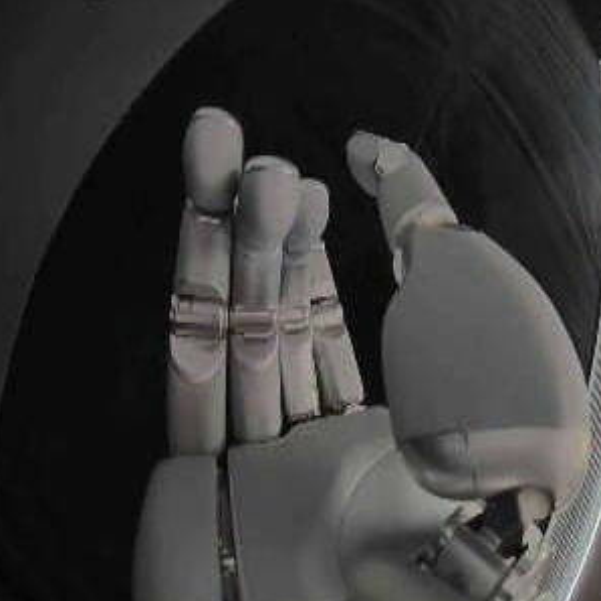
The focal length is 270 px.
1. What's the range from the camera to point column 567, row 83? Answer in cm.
88.5 cm
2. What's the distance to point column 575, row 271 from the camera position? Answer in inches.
34.2 in
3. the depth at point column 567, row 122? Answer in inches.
34.2 in
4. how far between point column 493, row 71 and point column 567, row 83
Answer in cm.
92.5 cm
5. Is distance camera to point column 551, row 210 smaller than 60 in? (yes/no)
yes
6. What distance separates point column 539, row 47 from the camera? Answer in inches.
32.3 in
